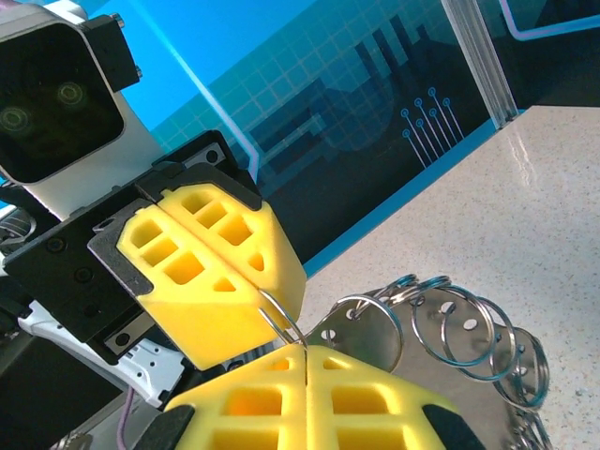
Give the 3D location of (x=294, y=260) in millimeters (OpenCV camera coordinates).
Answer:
(-2, 10, 120)

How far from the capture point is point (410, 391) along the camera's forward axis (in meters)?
0.07

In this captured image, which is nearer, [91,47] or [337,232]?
[91,47]

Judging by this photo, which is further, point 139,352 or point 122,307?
point 139,352

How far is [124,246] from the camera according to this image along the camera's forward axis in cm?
11.8

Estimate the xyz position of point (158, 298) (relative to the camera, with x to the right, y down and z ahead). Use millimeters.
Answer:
(-40, 20, 103)

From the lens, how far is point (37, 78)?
10.9cm

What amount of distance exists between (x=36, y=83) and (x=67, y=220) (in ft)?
0.16

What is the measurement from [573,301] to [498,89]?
0.55 m

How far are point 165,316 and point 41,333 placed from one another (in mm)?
430

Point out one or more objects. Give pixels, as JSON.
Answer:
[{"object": "round metal disc", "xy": [370, 328]}]

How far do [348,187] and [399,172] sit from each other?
12.5cm

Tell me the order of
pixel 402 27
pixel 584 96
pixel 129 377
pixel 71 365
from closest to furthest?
1. pixel 129 377
2. pixel 584 96
3. pixel 402 27
4. pixel 71 365

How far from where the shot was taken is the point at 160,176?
14.1 cm

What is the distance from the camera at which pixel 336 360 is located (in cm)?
8.1

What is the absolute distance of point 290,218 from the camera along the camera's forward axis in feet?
2.60

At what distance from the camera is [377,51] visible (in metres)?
0.72

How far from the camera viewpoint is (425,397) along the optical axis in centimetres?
6.5
